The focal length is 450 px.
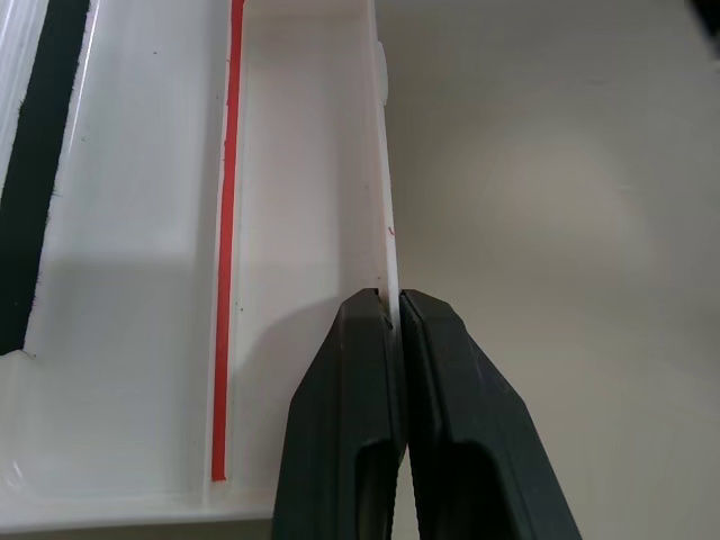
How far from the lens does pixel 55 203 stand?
0.357 ft

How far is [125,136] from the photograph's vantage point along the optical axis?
4.65 inches

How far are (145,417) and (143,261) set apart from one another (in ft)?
0.12

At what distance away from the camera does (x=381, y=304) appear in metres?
0.09

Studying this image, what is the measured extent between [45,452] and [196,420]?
3.2 cm

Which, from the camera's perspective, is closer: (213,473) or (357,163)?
(213,473)

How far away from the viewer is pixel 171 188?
0.11 meters

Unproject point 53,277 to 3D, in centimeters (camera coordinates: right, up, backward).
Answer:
(-7.3, -0.2, -10.3)

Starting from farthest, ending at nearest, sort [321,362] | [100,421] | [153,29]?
[153,29], [100,421], [321,362]

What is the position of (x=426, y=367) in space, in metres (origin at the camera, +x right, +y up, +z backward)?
(0.011, -0.015, -0.068)

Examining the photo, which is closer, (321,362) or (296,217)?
(321,362)

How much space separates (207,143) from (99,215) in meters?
0.03

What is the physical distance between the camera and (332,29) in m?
0.14

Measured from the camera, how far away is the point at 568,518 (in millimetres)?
55

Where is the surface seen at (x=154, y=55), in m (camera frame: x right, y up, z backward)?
(-0.060, 0.063, -0.127)

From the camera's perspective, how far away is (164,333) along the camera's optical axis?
0.328ft

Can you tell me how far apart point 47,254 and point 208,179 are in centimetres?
4.2

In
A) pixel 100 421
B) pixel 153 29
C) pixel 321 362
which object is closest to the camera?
pixel 321 362

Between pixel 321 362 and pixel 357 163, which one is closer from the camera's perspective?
pixel 321 362

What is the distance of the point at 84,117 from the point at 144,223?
0.04 m

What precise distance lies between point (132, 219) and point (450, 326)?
0.08 meters

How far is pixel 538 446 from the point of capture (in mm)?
62

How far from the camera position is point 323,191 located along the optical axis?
0.12 m
